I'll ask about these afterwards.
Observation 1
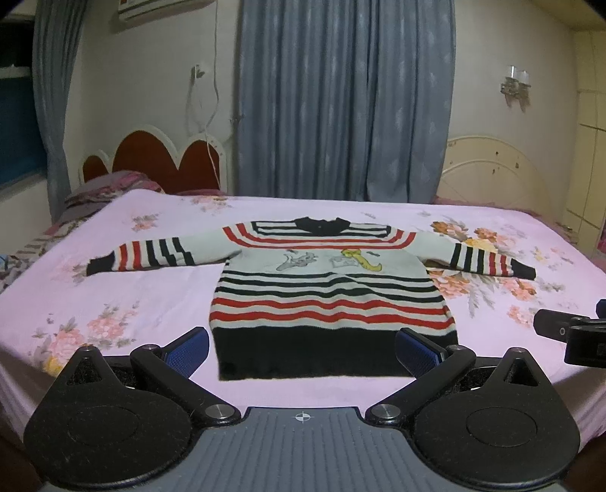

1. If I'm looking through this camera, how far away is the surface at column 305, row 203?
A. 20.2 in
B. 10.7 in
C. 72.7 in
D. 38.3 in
D
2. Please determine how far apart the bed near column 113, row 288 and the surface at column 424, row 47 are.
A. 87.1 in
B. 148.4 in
A
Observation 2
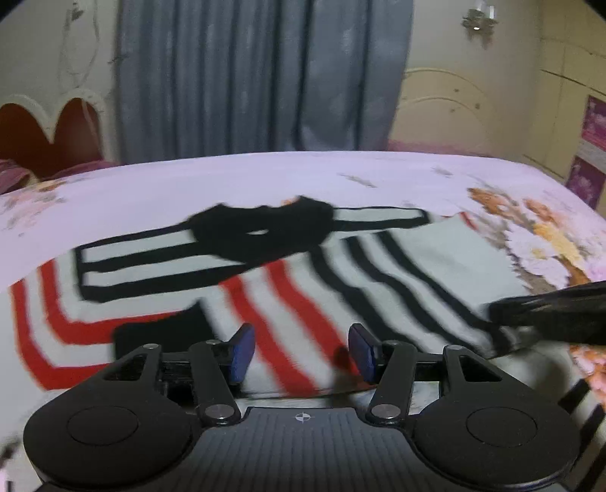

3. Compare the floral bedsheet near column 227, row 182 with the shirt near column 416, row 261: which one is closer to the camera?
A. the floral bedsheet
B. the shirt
B
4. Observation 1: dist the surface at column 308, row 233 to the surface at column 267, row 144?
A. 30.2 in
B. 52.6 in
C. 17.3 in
B
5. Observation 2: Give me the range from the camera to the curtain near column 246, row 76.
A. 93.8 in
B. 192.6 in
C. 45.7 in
C
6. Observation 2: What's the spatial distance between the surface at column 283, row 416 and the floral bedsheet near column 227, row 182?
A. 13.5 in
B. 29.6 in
A
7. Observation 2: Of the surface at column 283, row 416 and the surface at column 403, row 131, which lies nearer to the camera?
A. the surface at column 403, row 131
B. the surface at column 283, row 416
B
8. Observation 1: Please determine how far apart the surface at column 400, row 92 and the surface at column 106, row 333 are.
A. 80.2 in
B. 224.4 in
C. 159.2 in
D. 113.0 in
A
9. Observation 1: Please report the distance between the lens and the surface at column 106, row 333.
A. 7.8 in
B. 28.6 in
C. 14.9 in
C
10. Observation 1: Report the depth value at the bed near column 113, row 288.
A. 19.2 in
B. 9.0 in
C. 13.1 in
A
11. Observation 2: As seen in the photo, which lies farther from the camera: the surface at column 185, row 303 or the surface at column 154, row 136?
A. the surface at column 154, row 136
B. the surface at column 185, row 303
A
